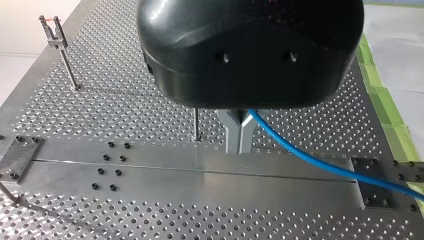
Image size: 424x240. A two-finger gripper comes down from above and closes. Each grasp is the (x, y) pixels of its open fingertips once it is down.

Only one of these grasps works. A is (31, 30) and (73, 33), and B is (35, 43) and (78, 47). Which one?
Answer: A

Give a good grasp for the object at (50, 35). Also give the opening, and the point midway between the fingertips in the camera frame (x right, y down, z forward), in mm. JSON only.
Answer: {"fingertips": [[35, 26], [70, 35]], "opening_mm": 80, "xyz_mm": [-306, -185, 574]}

